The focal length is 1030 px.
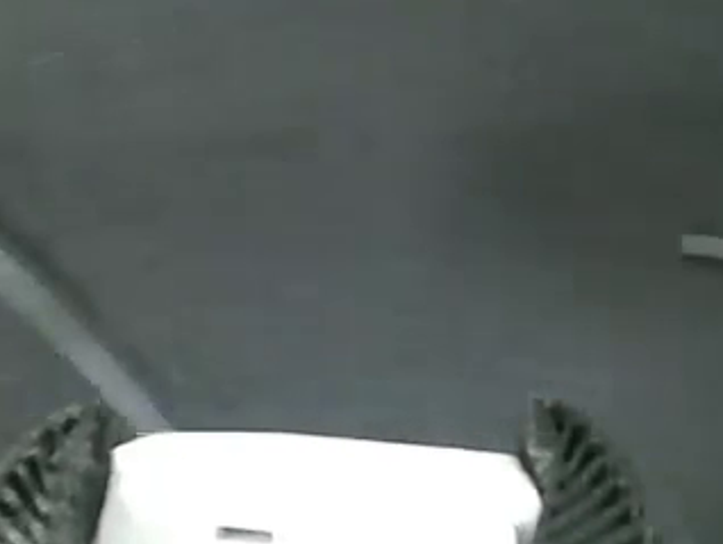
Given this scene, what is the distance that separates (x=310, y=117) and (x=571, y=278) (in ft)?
0.216

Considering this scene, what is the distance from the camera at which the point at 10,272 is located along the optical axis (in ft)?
0.721

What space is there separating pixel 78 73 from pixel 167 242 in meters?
0.040

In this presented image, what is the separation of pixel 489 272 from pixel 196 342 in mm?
65

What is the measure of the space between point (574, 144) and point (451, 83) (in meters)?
0.029

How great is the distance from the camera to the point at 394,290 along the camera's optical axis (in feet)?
0.729

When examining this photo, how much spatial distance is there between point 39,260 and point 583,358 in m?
0.119

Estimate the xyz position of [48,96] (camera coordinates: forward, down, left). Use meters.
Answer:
(0.218, -0.037, 0.066)

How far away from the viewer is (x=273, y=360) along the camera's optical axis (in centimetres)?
22.3

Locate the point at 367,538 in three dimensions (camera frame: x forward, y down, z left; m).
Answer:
(0.110, 0.029, -0.001)

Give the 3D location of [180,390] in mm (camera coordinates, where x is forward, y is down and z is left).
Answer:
(222, 26, 39)

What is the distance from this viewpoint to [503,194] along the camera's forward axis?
22.2 cm

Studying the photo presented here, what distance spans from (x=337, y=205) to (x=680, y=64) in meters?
0.078

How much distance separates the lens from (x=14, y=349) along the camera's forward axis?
22.1 centimetres

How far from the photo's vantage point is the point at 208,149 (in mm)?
219

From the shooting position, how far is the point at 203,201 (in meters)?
0.220

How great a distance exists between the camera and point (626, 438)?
0.226m

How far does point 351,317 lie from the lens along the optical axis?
222 mm
